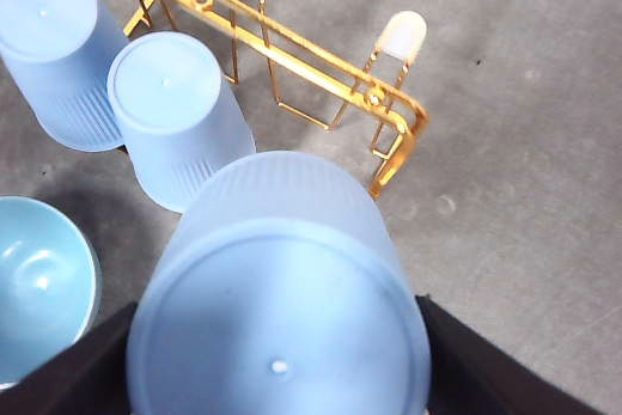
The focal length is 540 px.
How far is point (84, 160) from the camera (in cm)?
41.6
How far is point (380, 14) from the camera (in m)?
0.425
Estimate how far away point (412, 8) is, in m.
0.424
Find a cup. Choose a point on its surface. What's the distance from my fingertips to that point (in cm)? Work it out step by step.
Where the fingertips would meet: at (280, 319), depth ≈ 12.3 cm
Cup: at (55, 35), depth ≈ 27.6 cm
Ahead = object depth - fingertip depth = 27.6 - 12.3 = 15.3 cm
Right of the fingertips ≈ -11.3 cm
Down from the fingertips ≈ -10.8 cm
Total distance = √(ahead² + right² + down²) = √(15.3² + (-11.3)² + (-10.8)²) = 21.9 cm
